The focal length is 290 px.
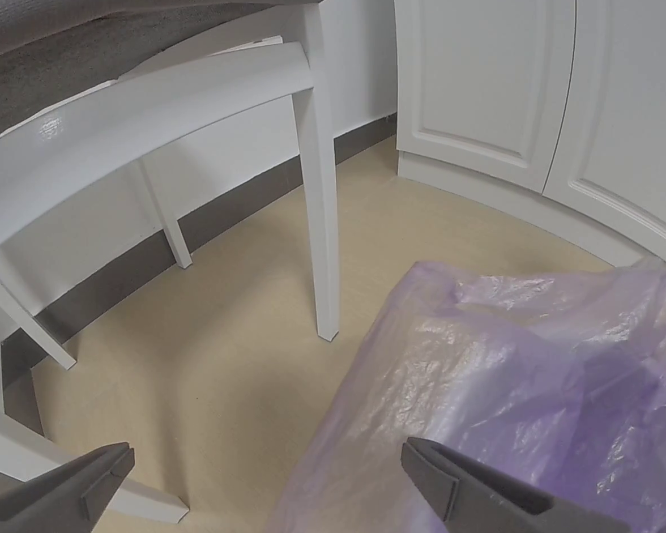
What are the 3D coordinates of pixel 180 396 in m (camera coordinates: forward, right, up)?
(0.367, -0.222, -0.194)

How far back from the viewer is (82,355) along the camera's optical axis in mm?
407

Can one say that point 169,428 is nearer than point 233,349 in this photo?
Yes

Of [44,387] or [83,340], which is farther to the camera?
[83,340]

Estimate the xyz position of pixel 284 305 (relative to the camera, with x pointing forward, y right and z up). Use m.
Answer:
(0.511, -0.085, -0.069)

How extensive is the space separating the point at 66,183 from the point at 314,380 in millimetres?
380

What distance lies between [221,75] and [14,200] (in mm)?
131

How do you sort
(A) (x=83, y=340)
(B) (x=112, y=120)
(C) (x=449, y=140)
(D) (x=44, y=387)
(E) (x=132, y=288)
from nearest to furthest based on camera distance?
(B) (x=112, y=120) → (D) (x=44, y=387) → (A) (x=83, y=340) → (E) (x=132, y=288) → (C) (x=449, y=140)

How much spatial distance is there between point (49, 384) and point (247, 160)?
0.67 meters

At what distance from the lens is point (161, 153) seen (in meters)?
0.51

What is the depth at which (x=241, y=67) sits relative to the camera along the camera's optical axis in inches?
6.38

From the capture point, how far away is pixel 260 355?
43.2cm

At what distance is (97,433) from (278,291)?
398mm

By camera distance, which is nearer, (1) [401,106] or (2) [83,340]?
(2) [83,340]

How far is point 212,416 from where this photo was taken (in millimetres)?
350

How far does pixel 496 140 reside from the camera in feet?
2.13

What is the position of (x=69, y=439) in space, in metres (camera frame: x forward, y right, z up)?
(0.285, -0.400, -0.268)

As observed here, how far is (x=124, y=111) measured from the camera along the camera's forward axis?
10.7 centimetres

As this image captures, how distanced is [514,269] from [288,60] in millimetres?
579

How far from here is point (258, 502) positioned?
0.27 m

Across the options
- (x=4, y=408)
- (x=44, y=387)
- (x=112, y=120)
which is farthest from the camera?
(x=44, y=387)

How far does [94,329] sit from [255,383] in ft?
1.24

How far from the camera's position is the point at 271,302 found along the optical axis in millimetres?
518
